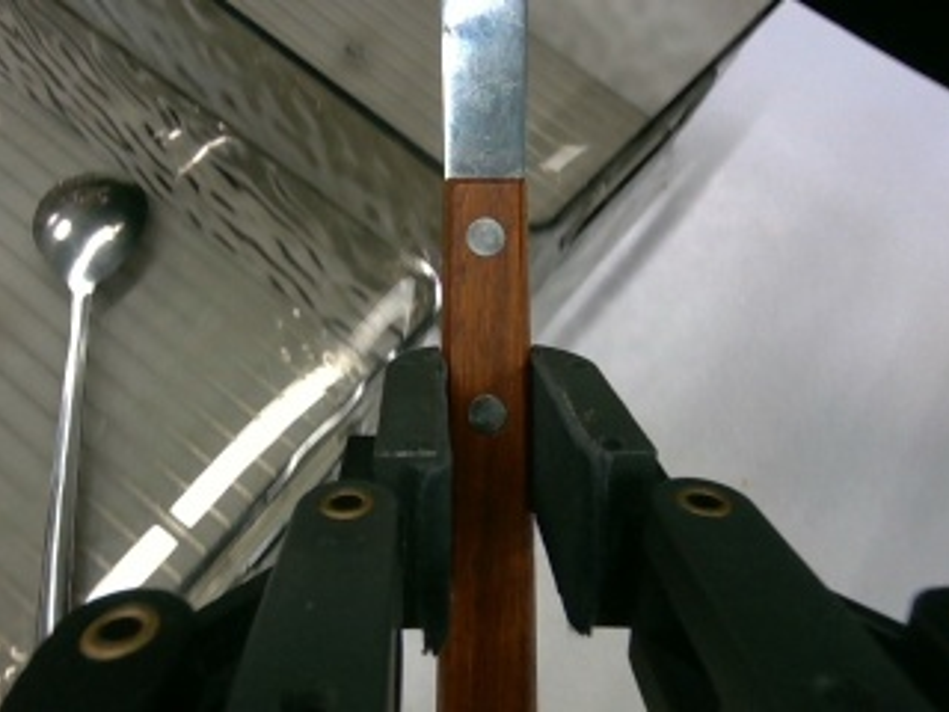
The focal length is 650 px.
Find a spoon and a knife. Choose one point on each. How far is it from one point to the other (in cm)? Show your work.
Spoon: pixel (90, 212), depth: about 22.4 cm
Knife: pixel (487, 654), depth: about 8.7 cm
Gap across the image: about 15.6 cm
Depth gap = 22.4 - 8.7 = 13.7 cm
Distance = sqrt(gap across the image^2 + depth gap^2) = sqrt(15.6^2 + 13.7^2) = 20.8 cm
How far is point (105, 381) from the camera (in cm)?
21.1
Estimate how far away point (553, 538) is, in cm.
8.0
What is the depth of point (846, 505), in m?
0.231
